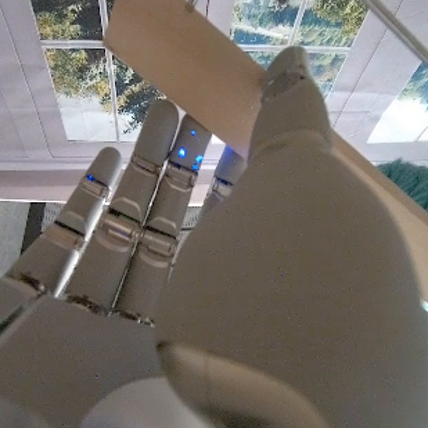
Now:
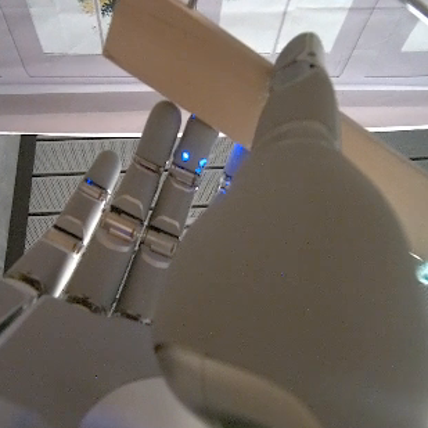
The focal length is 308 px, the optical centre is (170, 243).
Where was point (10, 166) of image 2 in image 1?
[19, 226]
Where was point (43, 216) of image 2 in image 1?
hidden
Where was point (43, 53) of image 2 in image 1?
[67, 140]
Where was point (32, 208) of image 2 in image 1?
hidden
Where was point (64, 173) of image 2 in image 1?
hidden
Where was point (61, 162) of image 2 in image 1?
hidden
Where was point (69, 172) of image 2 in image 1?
hidden
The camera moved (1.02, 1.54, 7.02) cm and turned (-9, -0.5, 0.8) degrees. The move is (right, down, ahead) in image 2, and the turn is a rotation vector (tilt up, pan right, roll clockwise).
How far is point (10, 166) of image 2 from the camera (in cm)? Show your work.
Same point in image 1: (19, 226)
Lens distortion: small, but non-square pixels can throw off triangulation
Depth ≈ 141.6 cm
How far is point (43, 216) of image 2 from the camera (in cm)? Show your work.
Same point in image 1: hidden, so can't triangulate
Depth ≈ 141.1 cm
